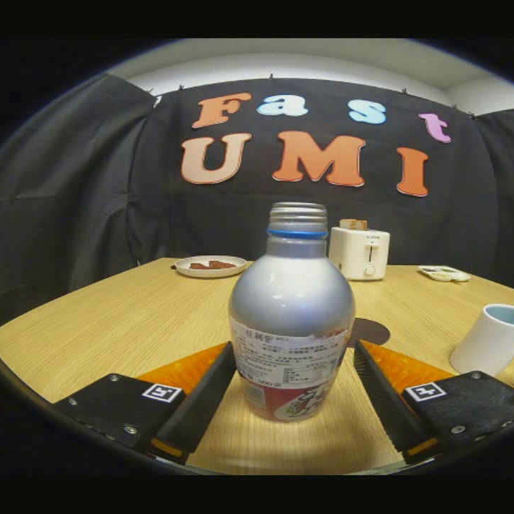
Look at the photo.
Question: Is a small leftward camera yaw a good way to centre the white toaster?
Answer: no

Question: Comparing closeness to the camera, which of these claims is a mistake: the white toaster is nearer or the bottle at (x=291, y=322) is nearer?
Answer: the white toaster is nearer

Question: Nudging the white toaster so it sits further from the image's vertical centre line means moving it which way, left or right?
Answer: right

